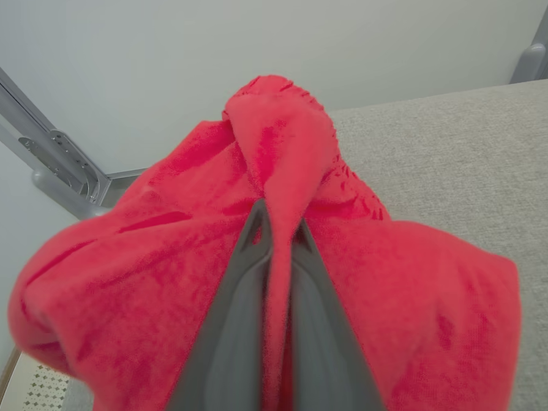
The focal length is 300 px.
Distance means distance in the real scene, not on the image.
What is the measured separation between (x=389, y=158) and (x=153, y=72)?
450 mm

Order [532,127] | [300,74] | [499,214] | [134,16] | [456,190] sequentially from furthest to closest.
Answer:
[300,74] → [134,16] → [532,127] → [456,190] → [499,214]

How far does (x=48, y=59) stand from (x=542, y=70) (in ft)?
2.911

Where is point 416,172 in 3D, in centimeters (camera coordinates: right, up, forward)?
(12.1, 2.8, 25.6)

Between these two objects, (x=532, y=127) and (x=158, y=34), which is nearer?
(x=532, y=127)

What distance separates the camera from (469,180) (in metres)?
0.241

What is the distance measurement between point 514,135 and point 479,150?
40 mm

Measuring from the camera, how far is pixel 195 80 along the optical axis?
0.530 metres

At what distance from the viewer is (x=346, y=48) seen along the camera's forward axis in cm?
49.1

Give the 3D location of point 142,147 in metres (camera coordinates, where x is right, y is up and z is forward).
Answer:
(-0.297, 0.132, 0.654)

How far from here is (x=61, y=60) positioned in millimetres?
490

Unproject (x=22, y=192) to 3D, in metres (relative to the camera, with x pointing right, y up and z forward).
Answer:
(-0.444, 0.022, 0.496)

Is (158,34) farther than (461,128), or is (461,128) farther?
(158,34)

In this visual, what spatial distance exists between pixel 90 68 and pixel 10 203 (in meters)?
0.273

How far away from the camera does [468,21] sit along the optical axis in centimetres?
45.9

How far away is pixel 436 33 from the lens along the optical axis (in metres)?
0.472

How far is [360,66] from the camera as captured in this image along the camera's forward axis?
0.517 m

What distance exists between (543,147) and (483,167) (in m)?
0.057

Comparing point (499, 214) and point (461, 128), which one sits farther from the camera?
point (461, 128)

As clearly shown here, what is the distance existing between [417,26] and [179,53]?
15.48 inches

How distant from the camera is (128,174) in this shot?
2.372 feet

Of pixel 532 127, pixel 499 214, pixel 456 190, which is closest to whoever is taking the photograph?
pixel 499 214

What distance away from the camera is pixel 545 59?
0.506m
